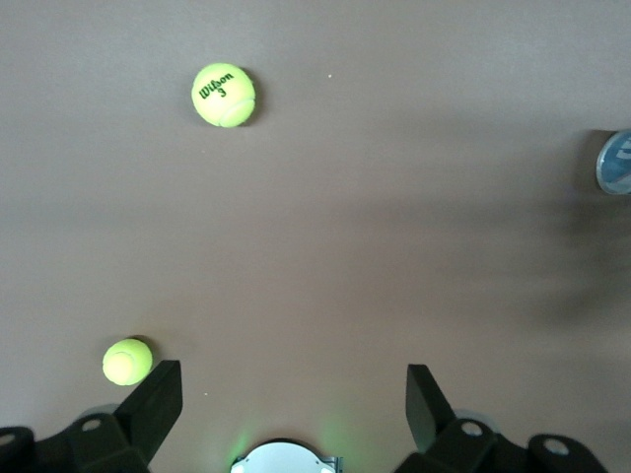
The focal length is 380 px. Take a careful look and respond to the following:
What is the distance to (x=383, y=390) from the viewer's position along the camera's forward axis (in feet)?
2.035

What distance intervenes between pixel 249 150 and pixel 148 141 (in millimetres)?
128

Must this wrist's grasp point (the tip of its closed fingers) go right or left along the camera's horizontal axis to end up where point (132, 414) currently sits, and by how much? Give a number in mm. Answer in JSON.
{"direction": "left", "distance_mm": 46}

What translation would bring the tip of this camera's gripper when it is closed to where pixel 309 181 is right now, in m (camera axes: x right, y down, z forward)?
(-0.002, -0.138, 0.330)

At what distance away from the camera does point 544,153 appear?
476 millimetres

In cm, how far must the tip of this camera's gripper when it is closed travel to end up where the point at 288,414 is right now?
53.4

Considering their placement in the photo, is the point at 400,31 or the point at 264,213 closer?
the point at 400,31

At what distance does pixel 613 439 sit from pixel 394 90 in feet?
2.275

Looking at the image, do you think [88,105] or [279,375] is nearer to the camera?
[88,105]

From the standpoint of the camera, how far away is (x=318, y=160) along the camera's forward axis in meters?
0.483

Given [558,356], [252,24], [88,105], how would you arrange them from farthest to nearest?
[558,356]
[88,105]
[252,24]

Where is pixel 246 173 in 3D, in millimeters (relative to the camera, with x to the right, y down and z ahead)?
(-92, -86, 491)

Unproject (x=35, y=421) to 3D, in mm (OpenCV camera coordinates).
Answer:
(-492, 315, 661)

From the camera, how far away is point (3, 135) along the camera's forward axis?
1.570 ft

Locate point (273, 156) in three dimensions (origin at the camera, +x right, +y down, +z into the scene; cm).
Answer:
(-5.7, -10.7, 48.3)

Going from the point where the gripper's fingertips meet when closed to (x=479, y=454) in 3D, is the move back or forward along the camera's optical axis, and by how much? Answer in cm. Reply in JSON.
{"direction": "back", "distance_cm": 7.1}

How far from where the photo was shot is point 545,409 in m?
0.628

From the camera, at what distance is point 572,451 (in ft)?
0.303

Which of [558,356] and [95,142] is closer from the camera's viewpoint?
[95,142]

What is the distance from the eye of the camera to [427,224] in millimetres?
513

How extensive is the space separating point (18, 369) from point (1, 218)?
0.265 metres

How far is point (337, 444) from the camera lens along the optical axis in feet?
2.193

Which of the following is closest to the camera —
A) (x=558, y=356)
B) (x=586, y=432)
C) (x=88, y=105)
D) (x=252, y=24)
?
(x=252, y=24)

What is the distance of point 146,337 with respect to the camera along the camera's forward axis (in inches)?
23.22

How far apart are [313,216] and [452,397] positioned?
0.384 meters

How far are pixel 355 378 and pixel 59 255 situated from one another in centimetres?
47.8

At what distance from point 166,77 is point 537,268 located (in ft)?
1.801
